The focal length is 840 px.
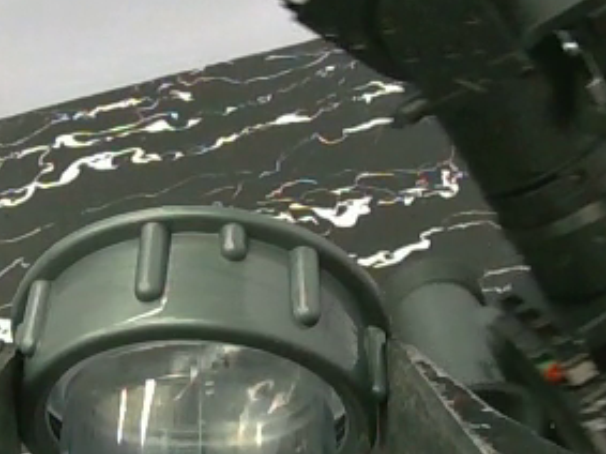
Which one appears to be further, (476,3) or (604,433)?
(604,433)

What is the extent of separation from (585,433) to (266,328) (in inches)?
9.63

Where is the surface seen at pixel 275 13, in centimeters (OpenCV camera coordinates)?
(-2.8, -20.2, 80.4)

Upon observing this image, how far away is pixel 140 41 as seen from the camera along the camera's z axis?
0.77 meters

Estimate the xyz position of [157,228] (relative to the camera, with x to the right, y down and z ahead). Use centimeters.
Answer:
(-2.3, 0.0, 13.0)

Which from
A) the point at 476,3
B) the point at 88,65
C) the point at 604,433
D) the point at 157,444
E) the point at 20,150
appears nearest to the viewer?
the point at 157,444

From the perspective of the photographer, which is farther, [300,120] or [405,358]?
[300,120]

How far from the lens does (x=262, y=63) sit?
0.76 metres

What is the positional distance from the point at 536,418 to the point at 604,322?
0.189ft

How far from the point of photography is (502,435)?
10.0 cm

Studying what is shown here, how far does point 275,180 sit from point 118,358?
20.17 inches

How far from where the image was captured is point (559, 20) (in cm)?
29.5

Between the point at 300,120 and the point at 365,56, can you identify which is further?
the point at 300,120

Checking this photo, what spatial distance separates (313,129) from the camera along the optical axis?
682 millimetres

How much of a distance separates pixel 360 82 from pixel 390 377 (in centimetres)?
62.2

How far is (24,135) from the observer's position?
688 mm

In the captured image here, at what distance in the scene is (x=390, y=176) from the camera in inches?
24.96

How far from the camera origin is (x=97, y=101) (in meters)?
0.72

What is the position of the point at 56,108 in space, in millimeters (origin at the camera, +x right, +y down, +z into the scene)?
(-215, -104, 719)

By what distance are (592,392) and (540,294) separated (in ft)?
0.17

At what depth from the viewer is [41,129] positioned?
0.69 meters

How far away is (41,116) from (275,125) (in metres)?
0.20

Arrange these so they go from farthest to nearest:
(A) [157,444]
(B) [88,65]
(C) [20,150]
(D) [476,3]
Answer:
(B) [88,65] → (C) [20,150] → (D) [476,3] → (A) [157,444]
